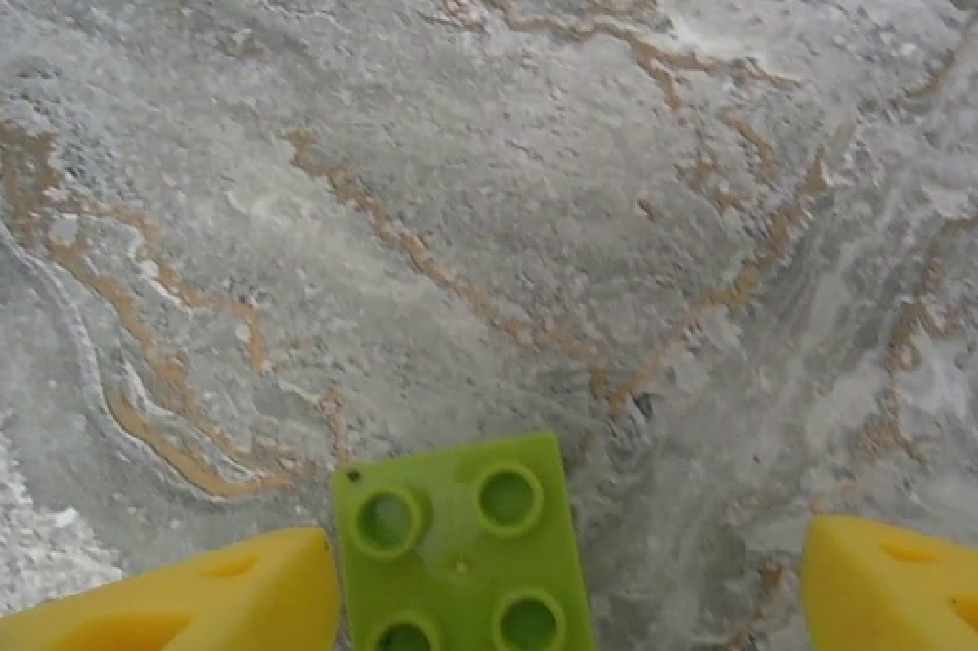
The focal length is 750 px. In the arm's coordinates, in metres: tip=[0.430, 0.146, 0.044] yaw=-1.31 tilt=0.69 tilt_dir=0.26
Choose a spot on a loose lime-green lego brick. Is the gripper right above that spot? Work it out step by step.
Loose lime-green lego brick: at (460, 567)
Spot straight below the gripper: (567, 552)
Gap right in the image ≈ -0.014 m
Gap up in the image ≈ -0.001 m
Image right, in the arm's axes = (cos(yaw), sin(yaw)) = (cos(-1.31), sin(-1.31)) = (0.258, -0.966)
Image up, in the arm's axes = (-sin(yaw), cos(yaw)) = (0.966, 0.258)
Move = gap right × image right + gap up × image up = -0.014 × (0.258, -0.966) + (-0.001) × (0.966, 0.258) = (-0.005, 0.013) m
Goal = tip + move = (0.430, 0.146) + (-0.005, 0.013) = (0.425, 0.159) m
Distance to move = √((-0.005)² + 0.013²) = 0.014 m
Lined up (within 0.02 m)? 0.014 < 0.02, so yes
